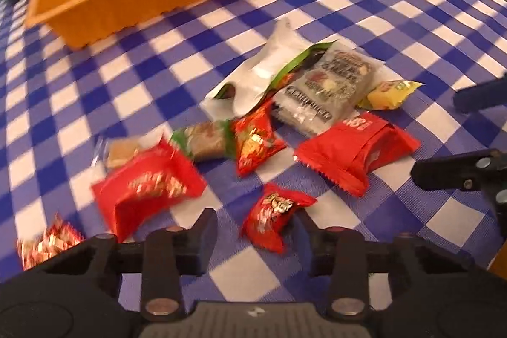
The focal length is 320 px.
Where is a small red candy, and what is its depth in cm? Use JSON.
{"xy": [272, 209], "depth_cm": 15.7}
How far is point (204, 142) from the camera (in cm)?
19.2
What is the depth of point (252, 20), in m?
0.29
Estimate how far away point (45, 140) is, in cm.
22.4
